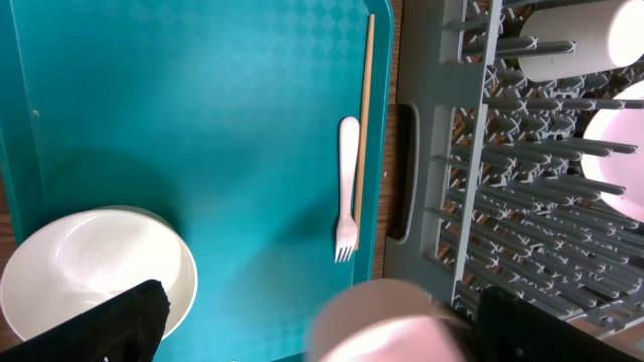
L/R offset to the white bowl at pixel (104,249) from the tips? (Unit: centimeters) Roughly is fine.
18 centimeters to the left
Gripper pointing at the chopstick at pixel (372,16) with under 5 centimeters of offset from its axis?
nope
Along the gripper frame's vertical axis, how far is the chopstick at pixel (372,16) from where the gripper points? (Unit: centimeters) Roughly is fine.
8 centimeters up
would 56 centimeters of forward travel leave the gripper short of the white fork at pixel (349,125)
nope
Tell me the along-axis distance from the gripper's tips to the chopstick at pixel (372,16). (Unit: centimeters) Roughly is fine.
roughly 27 centimeters
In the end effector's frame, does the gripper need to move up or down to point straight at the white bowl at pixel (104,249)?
down
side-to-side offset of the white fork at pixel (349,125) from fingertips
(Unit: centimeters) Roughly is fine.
3 centimeters to the right
